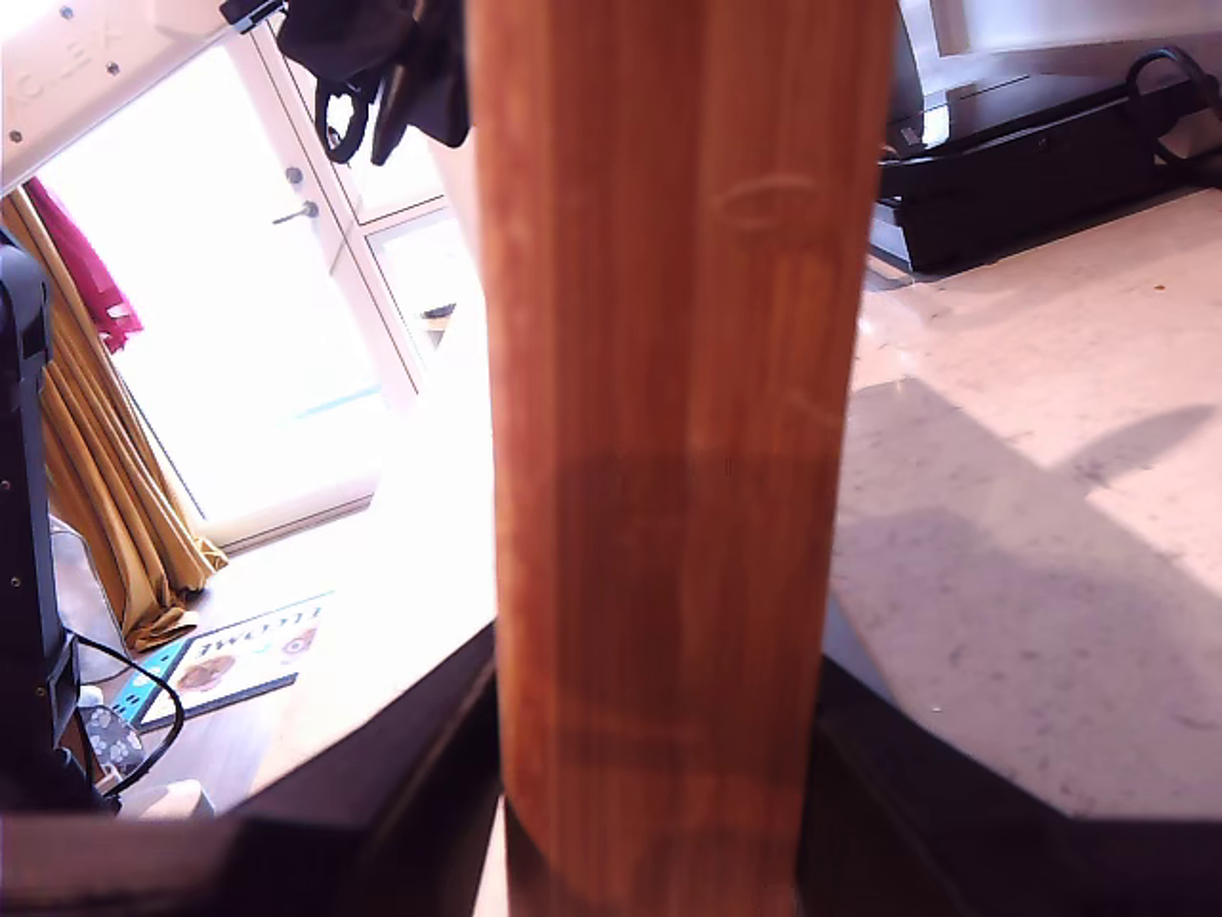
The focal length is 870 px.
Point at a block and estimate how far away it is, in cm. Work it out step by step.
Position in the image: (669, 383)
Endpoints: (495, 458), (841, 458)
Size in pixels = 841 - 495 = 346 px
True size ≈ 3.6 cm
Distance = focal length · true size / size in pixels = 870 · 3.6 / 346 = 9.1 cm
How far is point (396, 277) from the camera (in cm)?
271.4
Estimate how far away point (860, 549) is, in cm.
35.7
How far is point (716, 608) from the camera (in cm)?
9.7
